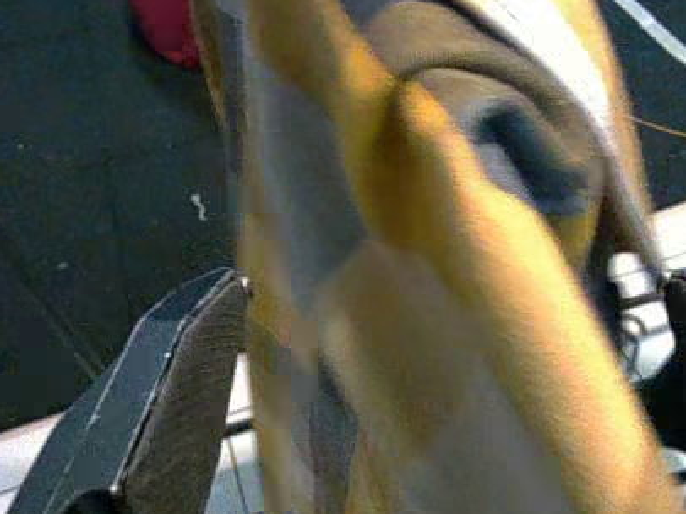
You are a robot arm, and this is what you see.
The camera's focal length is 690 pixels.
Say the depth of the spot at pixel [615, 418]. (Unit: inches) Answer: Depth: 2.7 in.
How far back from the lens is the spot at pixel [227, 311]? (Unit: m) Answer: Around 0.109 m.
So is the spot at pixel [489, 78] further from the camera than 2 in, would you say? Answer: yes
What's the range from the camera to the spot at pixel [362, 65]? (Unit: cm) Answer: 9.3 cm.
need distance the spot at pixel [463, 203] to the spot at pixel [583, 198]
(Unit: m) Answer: About 0.022 m apart.
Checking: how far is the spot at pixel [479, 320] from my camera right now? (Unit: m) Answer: Approximately 0.077 m.
